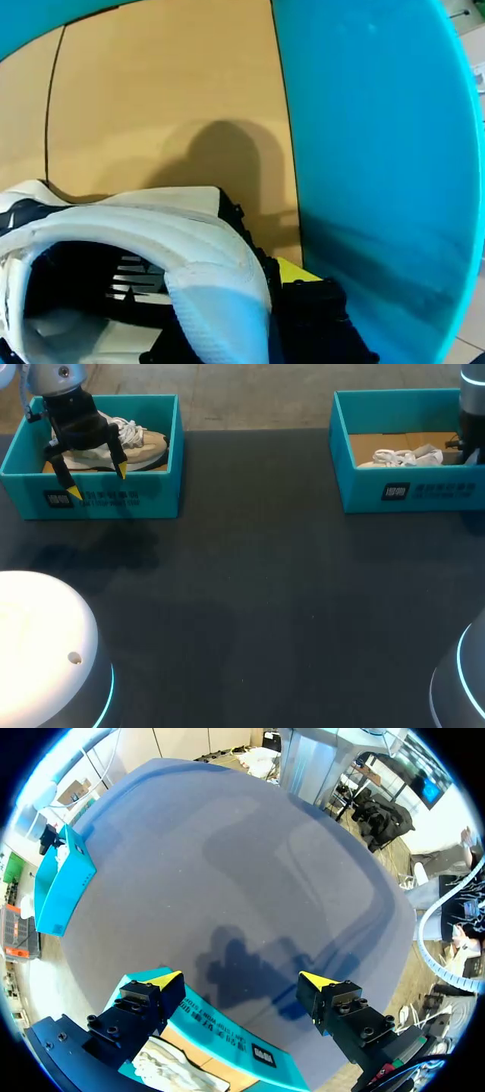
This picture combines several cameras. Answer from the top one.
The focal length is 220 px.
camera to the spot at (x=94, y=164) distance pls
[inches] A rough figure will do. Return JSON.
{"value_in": 6}

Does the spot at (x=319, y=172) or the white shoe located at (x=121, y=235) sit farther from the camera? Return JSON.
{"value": "spot at (x=319, y=172)"}

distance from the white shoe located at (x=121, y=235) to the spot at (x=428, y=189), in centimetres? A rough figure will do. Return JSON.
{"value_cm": 11}

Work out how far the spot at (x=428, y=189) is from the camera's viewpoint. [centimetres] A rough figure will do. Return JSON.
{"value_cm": 6}

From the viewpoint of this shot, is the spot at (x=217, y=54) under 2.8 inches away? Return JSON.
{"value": false}

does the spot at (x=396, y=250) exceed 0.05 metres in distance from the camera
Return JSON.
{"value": true}

